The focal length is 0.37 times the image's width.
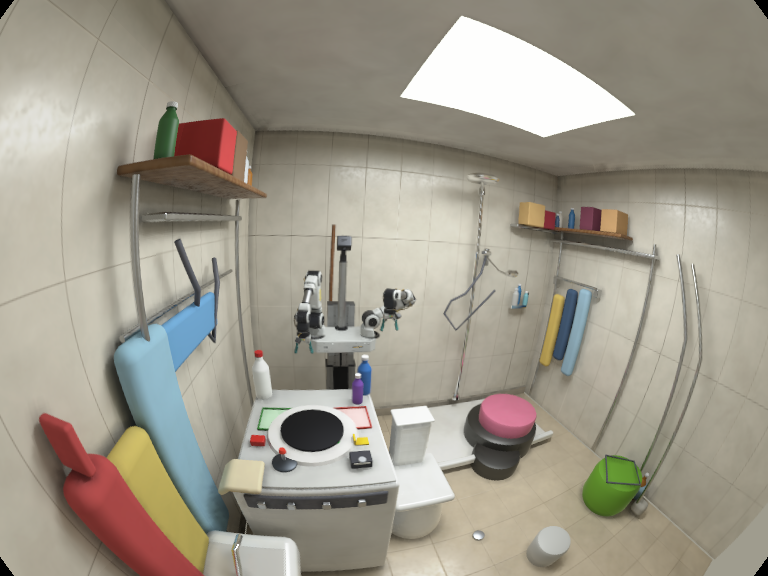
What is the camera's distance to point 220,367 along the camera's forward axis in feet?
4.781

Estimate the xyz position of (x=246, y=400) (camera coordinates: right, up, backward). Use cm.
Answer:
(-110.1, -90.1, -195.6)

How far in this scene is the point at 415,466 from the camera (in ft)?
5.192

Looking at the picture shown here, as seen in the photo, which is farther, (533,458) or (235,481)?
(533,458)

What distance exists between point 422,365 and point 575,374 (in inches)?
65.82

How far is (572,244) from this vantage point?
2.521 m

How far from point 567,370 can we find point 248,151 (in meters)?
3.545

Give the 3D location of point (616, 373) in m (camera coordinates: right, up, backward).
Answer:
(2.135, -0.785, -1.894)

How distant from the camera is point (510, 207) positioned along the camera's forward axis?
8.486 ft

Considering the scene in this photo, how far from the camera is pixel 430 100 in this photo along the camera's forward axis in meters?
1.397

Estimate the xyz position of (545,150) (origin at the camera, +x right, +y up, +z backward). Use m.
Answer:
(1.360, 1.158, -1.915)

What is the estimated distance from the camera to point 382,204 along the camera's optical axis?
232.0 centimetres

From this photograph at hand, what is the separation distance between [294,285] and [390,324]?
931 mm

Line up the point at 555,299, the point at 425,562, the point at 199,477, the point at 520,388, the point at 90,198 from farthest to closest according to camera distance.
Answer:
the point at 520,388 → the point at 555,299 → the point at 425,562 → the point at 199,477 → the point at 90,198

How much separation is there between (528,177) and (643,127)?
5.330 feet

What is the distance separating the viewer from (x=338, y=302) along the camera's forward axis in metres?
1.841

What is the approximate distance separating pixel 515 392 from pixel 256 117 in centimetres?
392.8

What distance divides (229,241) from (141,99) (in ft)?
4.003

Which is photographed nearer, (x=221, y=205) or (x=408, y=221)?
(x=221, y=205)

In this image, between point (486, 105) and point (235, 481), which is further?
point (486, 105)

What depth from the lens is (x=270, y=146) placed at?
2.003 metres

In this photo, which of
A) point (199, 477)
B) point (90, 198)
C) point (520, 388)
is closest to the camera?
point (90, 198)

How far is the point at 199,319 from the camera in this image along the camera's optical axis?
1.006 metres
